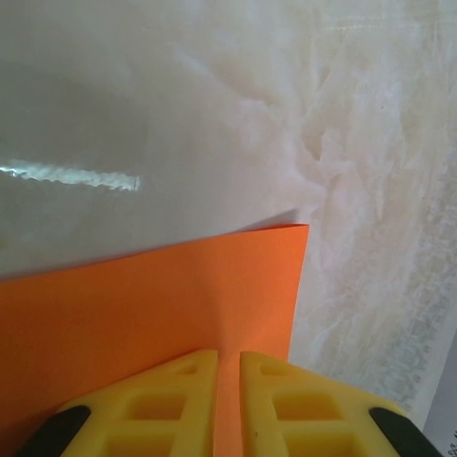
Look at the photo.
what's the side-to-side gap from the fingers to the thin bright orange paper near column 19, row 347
1.3 inches left.
